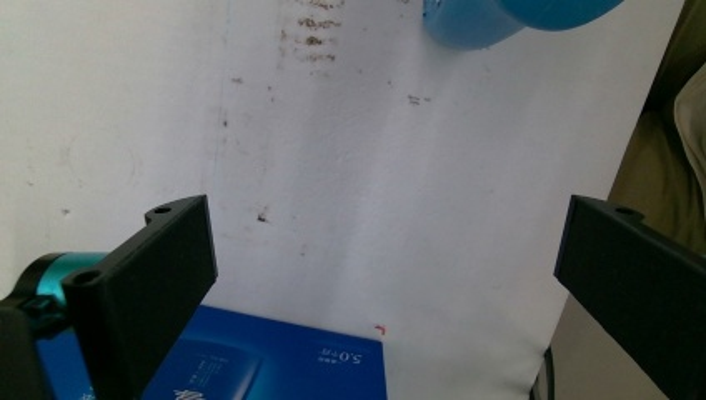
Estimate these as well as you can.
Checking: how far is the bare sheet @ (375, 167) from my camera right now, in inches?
10.6 inches

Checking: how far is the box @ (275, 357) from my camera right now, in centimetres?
26.0 centimetres

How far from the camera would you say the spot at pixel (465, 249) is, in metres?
0.286 metres

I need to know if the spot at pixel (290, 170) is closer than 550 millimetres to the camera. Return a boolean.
true

